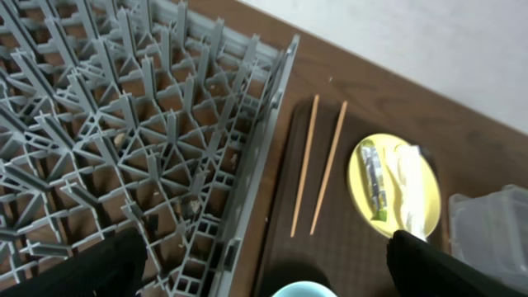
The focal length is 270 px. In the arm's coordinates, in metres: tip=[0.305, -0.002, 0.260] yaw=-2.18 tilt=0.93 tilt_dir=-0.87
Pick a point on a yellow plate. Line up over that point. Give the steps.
Yellow plate: at (385, 140)
Where the gripper would land: (192, 262)
Offset right in the picture ≈ 0.314 m
Offset up in the picture ≈ 0.209 m
Picture right, in the arm's axes = (cos(yaw), sin(yaw)) = (cos(-2.18), sin(-2.18)) = (-0.572, -0.820)
Picture up, in the arm's axes = (-sin(yaw), cos(yaw)) = (0.820, -0.572)
Move = offset right × picture right + offset up × picture up = 0.314 × (-0.572, -0.820) + 0.209 × (0.820, -0.572) = (-0.008, -0.377) m
Goal = tip + move = (0.305, -0.002) + (-0.008, -0.377) = (0.297, -0.379) m
Distance to move = √((-0.008)² + (-0.377)²) = 0.377 m
Lined up already (within 0.02 m)? 0.377 ≥ 0.02, so no
